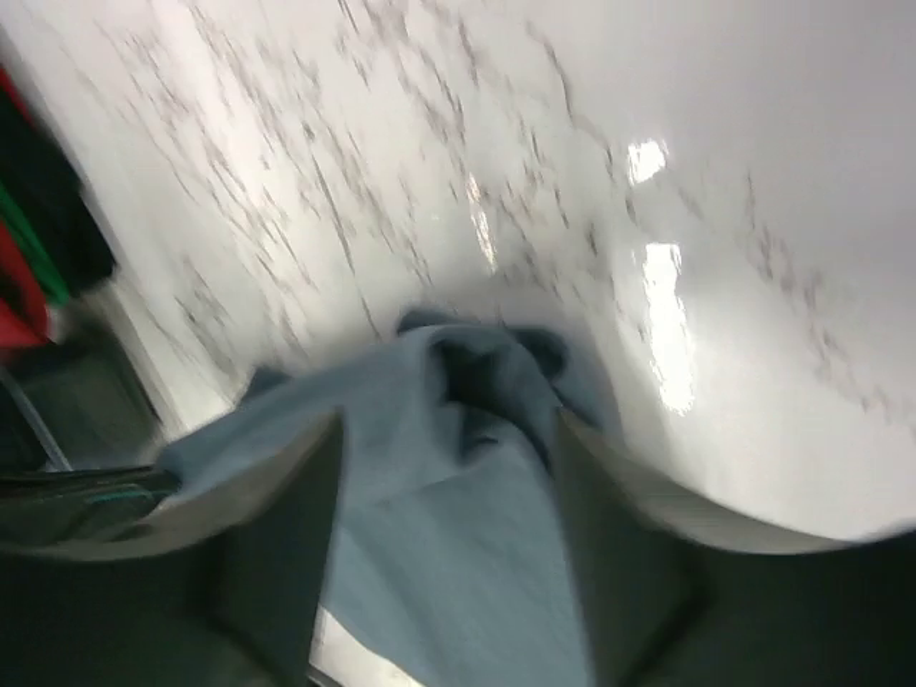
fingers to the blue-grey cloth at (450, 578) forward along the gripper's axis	0.014 m.
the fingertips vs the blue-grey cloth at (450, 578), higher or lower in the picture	Higher.
